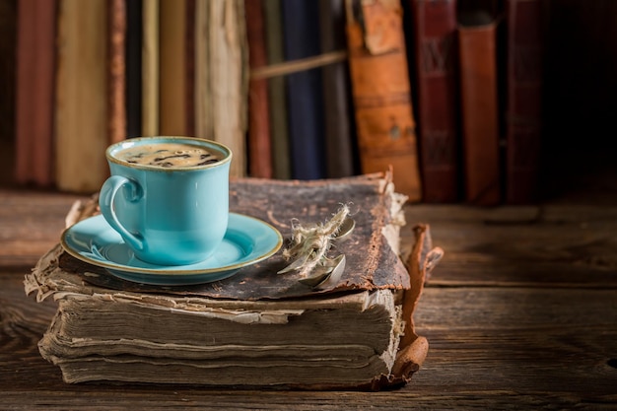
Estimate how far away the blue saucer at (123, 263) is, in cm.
87.9
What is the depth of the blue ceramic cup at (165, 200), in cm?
85.7
